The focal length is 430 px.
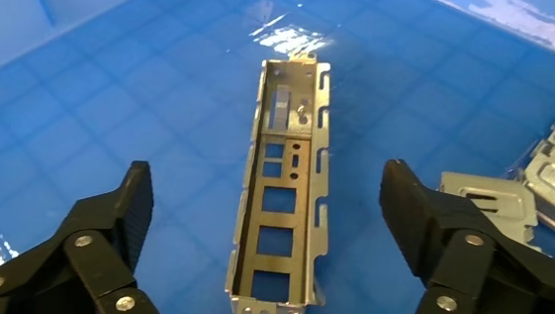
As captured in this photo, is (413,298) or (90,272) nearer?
(90,272)

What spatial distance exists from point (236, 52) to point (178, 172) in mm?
93

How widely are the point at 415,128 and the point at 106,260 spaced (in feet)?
0.569

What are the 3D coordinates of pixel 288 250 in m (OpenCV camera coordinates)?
(0.004, 0.039, 0.180)

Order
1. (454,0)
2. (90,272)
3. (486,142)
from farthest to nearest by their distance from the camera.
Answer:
(454,0)
(486,142)
(90,272)

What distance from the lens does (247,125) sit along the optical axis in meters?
0.228

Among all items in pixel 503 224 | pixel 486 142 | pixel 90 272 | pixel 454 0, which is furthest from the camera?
pixel 454 0

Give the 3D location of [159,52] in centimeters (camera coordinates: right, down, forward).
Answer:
(-7.4, -6.5, 26.3)

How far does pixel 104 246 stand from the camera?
0.103 metres

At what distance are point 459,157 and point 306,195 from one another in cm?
8.0

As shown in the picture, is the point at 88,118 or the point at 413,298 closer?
the point at 413,298

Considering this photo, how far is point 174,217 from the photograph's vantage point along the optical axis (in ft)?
0.640

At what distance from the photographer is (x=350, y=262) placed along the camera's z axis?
7.19 inches

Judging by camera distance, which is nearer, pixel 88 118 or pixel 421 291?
pixel 421 291

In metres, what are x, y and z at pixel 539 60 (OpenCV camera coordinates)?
(0.148, -0.055, 0.257)

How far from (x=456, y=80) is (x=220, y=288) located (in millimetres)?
172

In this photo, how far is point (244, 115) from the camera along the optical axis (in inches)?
9.15

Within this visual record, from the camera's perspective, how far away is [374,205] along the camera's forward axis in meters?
0.199

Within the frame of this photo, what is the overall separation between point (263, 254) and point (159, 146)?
83 millimetres

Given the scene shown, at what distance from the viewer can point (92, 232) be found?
0.357 feet

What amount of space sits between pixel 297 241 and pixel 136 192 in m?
0.074

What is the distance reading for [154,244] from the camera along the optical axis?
0.615 ft

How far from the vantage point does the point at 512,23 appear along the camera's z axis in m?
0.269
